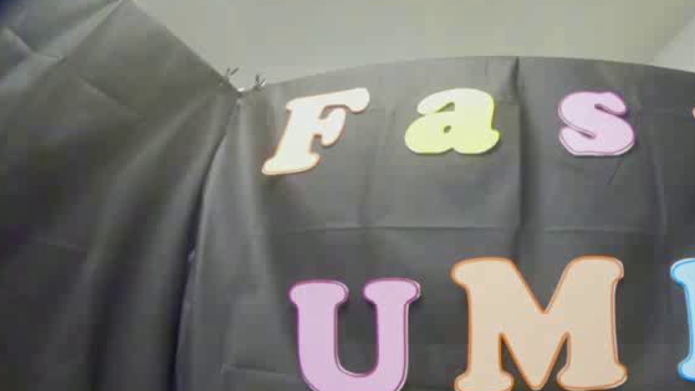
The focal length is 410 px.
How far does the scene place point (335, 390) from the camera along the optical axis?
0.764 meters

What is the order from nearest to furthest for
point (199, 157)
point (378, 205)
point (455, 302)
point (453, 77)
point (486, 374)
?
1. point (486, 374)
2. point (455, 302)
3. point (378, 205)
4. point (453, 77)
5. point (199, 157)

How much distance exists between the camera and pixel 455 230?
833 mm

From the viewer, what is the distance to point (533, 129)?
89.4 cm

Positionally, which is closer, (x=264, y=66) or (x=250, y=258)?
(x=250, y=258)

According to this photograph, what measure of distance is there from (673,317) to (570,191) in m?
0.378

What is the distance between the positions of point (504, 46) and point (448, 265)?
1560 millimetres

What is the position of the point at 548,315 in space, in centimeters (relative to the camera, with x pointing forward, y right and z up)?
(67.0, 37.9, -25.6)

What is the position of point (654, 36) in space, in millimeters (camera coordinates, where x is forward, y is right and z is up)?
(1517, 1355, 1086)

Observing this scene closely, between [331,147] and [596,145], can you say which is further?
[331,147]

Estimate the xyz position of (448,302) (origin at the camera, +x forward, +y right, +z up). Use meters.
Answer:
(0.759, 0.196, -0.241)

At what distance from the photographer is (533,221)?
77.9 cm

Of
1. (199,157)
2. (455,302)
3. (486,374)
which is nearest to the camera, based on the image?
(486,374)

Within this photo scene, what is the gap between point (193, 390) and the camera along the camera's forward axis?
0.881 metres

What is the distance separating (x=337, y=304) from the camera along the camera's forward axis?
84.8 cm

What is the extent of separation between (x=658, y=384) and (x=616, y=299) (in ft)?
0.712

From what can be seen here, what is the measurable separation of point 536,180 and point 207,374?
933 mm

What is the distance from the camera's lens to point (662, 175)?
716mm

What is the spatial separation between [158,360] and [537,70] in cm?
130.2

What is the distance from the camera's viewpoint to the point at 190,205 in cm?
113.8

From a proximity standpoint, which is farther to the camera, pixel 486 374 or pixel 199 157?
pixel 199 157

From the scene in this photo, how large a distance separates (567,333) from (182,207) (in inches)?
41.26

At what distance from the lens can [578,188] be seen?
0.778 m
